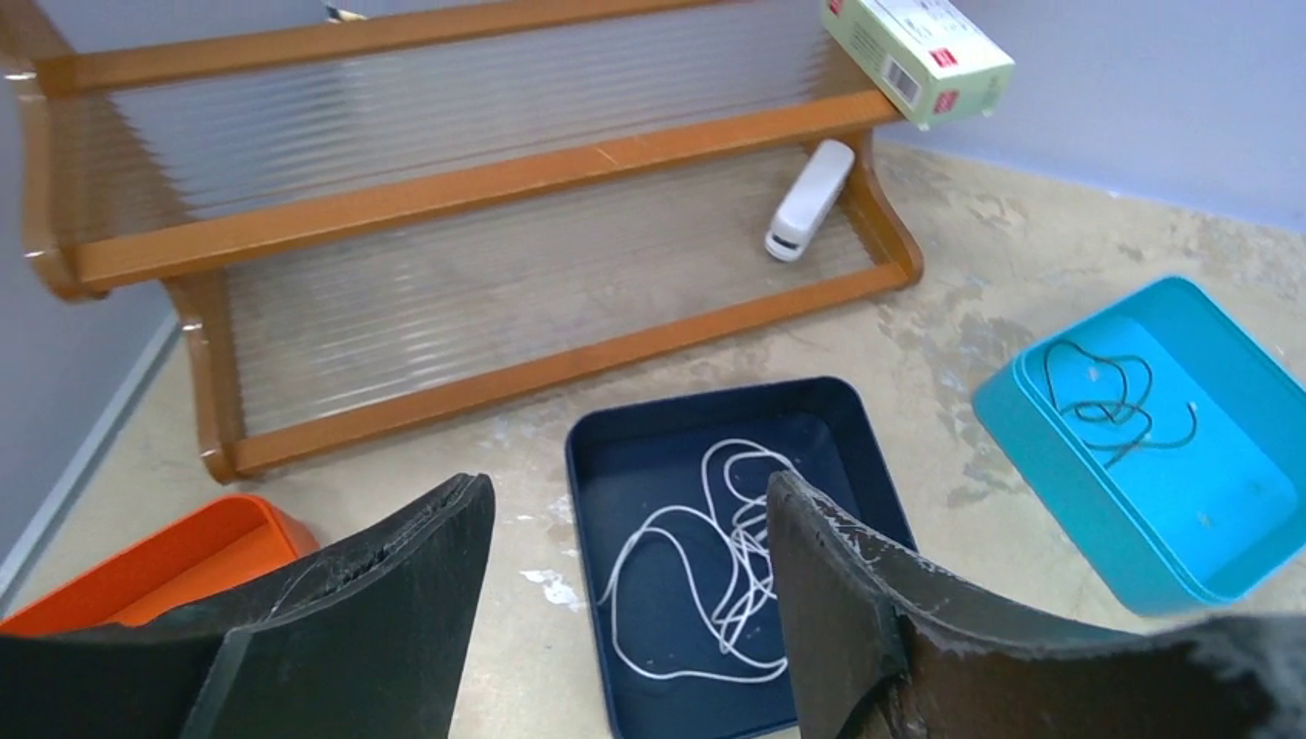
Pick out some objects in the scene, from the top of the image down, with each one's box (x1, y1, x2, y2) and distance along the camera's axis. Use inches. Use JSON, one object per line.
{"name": "green white box", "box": [822, 0, 1015, 129], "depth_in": 13.7}
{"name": "wooden shelf rack", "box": [0, 0, 923, 482], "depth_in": 12.3}
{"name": "white plastic device", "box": [764, 140, 855, 262], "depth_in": 19.3}
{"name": "light blue bin", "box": [973, 277, 1306, 616], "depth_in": 18.0}
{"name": "dark cable", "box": [1043, 339, 1198, 468], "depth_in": 19.3}
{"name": "dark blue bin", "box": [567, 377, 915, 739], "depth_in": 16.9}
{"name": "white cable", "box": [598, 439, 799, 684], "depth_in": 15.8}
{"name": "orange bin", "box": [0, 494, 319, 636], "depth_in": 14.8}

